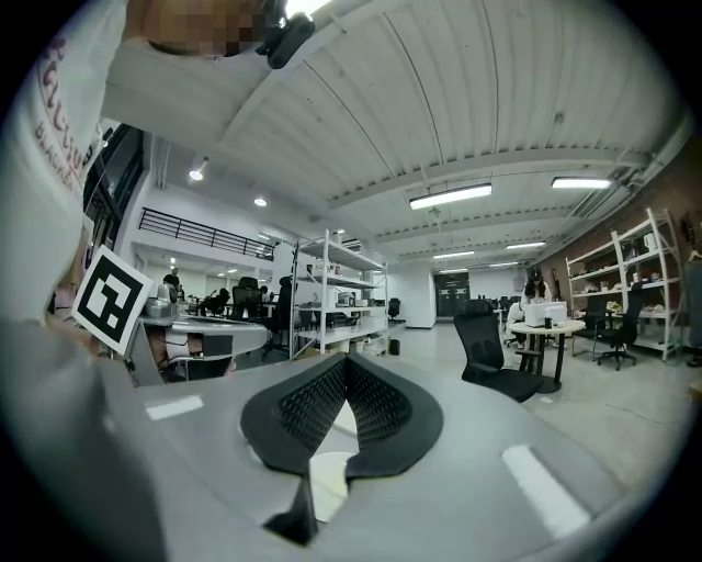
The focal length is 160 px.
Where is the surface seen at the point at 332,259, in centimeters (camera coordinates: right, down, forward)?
(-27.7, -24.6, 250.5)

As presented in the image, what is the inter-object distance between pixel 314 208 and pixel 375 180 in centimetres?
103.2

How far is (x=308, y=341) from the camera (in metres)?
1.82

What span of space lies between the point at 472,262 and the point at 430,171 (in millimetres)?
3850

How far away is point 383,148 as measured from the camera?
1548 mm

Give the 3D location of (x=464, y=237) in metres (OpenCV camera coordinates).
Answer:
(2.829, -0.950, 3.615)

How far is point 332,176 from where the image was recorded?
201.4cm

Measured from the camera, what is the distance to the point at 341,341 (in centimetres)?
194.5

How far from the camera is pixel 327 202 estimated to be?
2.54 m

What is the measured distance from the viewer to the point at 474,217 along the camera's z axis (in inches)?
107.83

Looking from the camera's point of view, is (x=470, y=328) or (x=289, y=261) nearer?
(x=470, y=328)

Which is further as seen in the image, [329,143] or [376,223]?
[376,223]

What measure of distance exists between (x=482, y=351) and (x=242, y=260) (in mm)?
7709

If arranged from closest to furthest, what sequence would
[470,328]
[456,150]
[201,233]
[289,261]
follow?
1. [470,328]
2. [456,150]
3. [201,233]
4. [289,261]

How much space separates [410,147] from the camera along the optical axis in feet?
4.91

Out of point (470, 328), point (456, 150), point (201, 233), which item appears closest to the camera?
point (470, 328)

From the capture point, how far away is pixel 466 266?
4.38 m

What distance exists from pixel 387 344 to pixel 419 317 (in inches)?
91.79

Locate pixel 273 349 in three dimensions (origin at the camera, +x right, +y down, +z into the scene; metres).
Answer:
(-1.076, 1.029, 2.076)

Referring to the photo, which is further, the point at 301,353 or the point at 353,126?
the point at 301,353

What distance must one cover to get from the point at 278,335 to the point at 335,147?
8.116 feet

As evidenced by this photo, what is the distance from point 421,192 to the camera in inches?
89.06

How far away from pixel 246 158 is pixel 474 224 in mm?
3884
